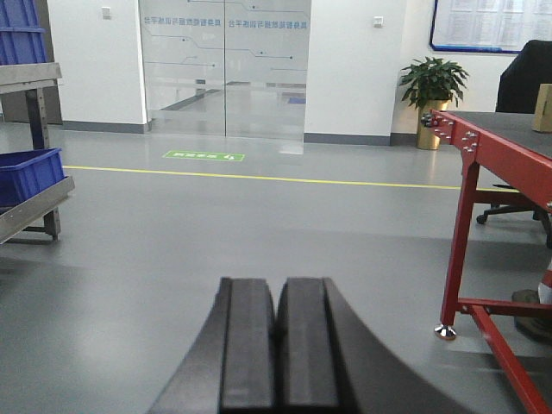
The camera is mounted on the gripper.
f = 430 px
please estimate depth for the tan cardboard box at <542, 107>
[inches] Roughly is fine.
approximately 55 inches
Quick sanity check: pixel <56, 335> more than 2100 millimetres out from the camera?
no
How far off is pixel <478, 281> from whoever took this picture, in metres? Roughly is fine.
approximately 1.99 metres
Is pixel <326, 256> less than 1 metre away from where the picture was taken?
no
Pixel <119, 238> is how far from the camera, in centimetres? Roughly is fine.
approximately 229 centimetres
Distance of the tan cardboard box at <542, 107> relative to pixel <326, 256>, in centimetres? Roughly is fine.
approximately 116 centimetres
